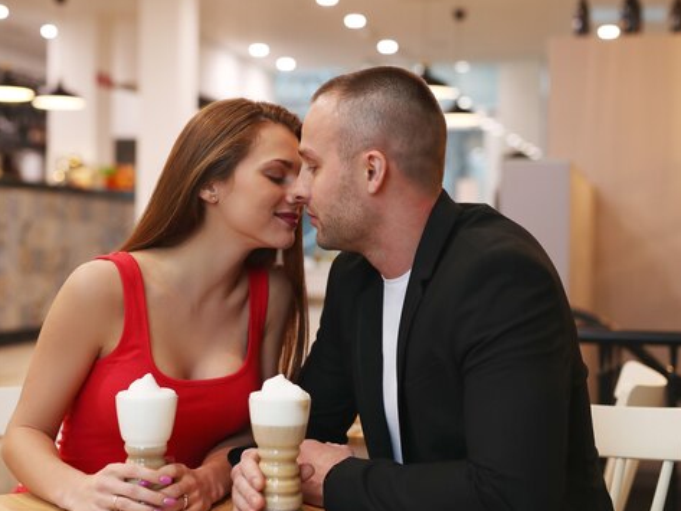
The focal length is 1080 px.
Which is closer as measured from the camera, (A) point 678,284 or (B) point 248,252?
(B) point 248,252

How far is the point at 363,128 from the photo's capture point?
163 centimetres

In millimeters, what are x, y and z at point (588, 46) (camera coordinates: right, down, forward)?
(1540, -1299, 6791)

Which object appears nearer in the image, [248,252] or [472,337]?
[472,337]

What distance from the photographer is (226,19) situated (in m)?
12.5

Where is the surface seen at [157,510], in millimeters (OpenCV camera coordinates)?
(-241, 335, 1414)

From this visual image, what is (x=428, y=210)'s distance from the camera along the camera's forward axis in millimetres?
1673

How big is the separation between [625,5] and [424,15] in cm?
385

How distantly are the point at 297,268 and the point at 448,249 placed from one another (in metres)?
0.53

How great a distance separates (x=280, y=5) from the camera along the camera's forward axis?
11699mm

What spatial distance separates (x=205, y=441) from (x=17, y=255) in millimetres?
7540

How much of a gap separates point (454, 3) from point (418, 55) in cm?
331

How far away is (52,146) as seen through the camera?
476 inches

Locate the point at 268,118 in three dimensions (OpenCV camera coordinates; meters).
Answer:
(-0.13, -0.25, 1.94)

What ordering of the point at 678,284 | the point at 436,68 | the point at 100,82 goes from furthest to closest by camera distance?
1. the point at 436,68
2. the point at 100,82
3. the point at 678,284

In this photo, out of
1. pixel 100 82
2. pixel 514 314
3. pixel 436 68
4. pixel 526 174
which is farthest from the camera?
pixel 436 68

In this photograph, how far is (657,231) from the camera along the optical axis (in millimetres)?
6809

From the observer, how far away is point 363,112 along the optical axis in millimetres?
1628

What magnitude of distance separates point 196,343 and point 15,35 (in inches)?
512

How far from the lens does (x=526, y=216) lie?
5.06 meters

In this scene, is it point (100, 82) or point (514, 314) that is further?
point (100, 82)

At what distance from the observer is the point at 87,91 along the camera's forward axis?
11674 millimetres

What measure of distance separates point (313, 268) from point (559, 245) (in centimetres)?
617
